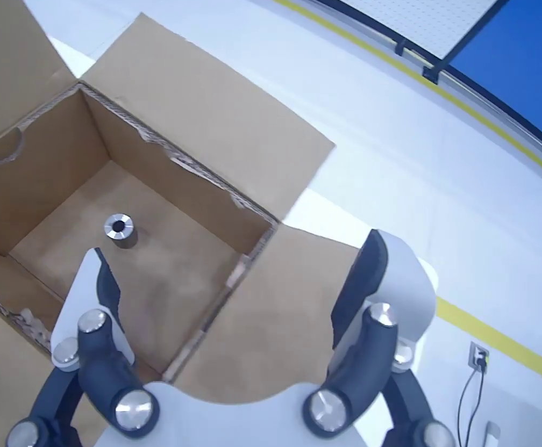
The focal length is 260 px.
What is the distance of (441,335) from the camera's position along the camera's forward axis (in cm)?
119.6

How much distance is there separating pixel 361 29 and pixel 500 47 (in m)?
0.926

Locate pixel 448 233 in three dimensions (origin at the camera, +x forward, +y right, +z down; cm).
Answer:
(146.7, 95.8, 6.1)

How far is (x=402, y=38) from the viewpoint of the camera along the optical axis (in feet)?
6.161

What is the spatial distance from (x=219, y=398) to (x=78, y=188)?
1.238 feet

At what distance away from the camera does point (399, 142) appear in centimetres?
164.6

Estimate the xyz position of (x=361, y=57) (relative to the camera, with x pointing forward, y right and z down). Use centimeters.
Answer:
(186.5, 64.9, -118.2)

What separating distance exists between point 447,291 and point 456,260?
20.0cm

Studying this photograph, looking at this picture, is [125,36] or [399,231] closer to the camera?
[125,36]

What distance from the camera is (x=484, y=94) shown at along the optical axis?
196.9cm

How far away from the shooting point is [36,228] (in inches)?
13.71

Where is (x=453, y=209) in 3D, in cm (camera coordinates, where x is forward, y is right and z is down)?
(155.0, 103.9, -7.4)

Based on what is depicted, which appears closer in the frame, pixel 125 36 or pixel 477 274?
pixel 125 36

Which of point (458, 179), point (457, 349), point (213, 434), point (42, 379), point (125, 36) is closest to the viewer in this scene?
point (213, 434)

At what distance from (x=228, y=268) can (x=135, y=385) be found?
356 millimetres

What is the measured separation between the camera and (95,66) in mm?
290

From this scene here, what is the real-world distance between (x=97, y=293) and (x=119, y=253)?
0.337m

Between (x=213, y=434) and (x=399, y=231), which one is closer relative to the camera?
(x=213, y=434)

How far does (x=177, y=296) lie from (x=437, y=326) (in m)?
1.264

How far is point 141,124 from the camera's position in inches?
11.39

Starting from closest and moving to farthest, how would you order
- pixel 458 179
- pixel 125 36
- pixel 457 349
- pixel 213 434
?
pixel 213 434
pixel 125 36
pixel 457 349
pixel 458 179

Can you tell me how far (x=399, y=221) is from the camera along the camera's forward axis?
1402 millimetres

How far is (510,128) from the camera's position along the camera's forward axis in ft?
6.806
